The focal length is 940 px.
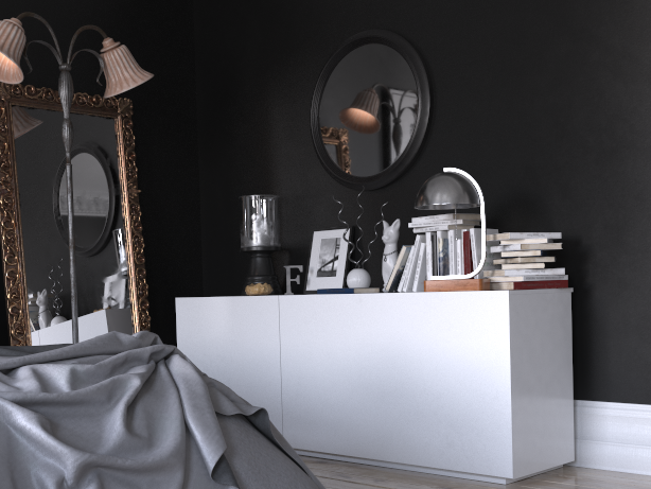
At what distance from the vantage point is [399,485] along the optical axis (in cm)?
426

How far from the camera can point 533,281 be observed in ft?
14.5

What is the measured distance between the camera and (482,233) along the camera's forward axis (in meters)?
4.45

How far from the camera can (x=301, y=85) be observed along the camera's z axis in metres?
5.99

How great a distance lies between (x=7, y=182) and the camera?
5514 millimetres

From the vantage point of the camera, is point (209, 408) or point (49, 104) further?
point (49, 104)

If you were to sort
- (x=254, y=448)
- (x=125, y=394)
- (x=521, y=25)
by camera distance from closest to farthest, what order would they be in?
1. (x=125, y=394)
2. (x=254, y=448)
3. (x=521, y=25)

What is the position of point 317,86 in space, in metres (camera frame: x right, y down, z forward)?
(-0.05, -0.96, 5.82)

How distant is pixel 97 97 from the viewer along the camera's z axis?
6.06m

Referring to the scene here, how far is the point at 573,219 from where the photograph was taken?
4678 mm

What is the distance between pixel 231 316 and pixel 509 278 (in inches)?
68.9

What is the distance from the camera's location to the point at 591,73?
4.64 m

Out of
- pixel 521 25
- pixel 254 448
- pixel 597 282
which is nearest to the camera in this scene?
pixel 254 448

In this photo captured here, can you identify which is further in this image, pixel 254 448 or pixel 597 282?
pixel 597 282

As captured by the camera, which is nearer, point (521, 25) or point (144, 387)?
point (144, 387)

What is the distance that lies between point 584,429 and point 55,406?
9.11 feet

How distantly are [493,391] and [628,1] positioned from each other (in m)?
1.93

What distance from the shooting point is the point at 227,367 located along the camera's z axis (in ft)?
17.9

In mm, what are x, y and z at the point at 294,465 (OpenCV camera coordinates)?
(-110, 777, 3264)

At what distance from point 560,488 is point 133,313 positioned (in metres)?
3.05

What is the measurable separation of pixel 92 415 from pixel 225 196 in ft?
12.2

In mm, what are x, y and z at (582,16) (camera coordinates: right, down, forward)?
(1244, -1098, 4675)

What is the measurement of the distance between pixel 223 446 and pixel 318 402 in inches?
79.3
